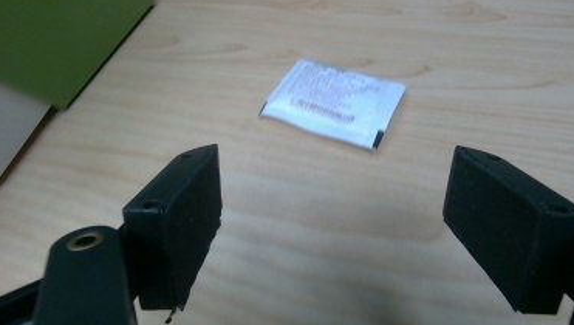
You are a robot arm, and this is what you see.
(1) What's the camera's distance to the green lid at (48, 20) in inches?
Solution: 7.1
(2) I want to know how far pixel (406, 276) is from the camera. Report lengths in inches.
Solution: 5.0
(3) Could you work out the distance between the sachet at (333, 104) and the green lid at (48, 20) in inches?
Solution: 6.2
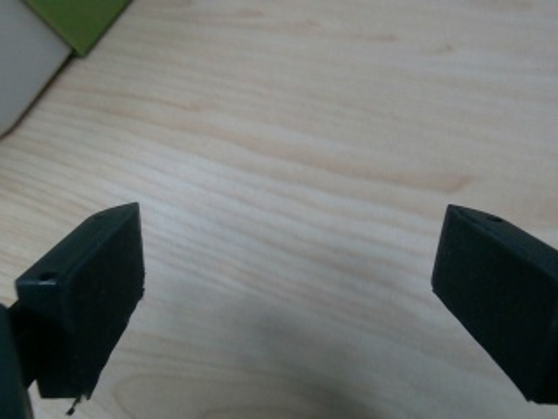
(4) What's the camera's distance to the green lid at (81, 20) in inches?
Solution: 7.9
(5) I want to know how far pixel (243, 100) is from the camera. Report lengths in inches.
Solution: 7.8
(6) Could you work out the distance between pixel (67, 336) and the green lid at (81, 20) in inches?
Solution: 8.0
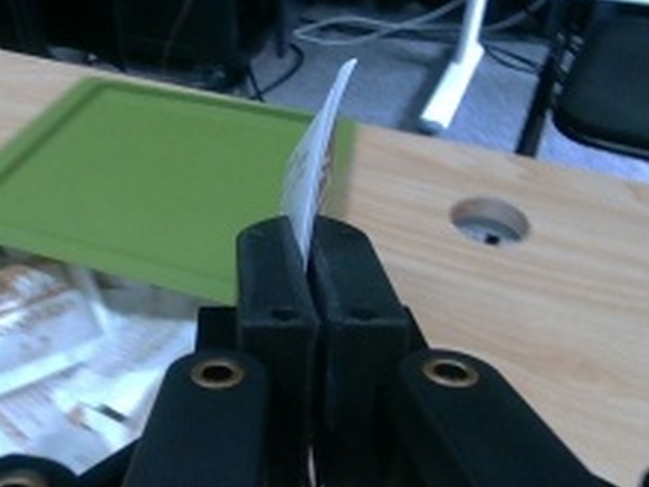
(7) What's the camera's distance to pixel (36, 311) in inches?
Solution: 8.6
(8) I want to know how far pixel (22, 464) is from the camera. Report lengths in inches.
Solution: 2.3
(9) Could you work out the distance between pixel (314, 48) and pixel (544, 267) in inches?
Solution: 62.0
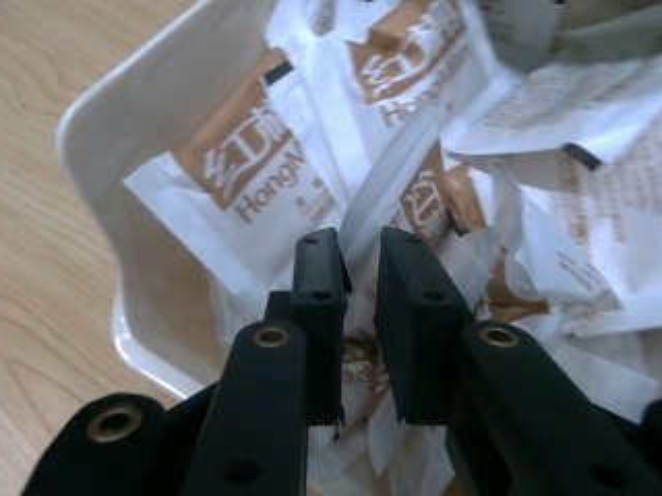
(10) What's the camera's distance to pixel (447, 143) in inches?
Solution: 4.8
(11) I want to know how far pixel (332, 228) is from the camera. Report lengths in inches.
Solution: 4.0
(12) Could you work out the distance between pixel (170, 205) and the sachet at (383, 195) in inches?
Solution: 2.0
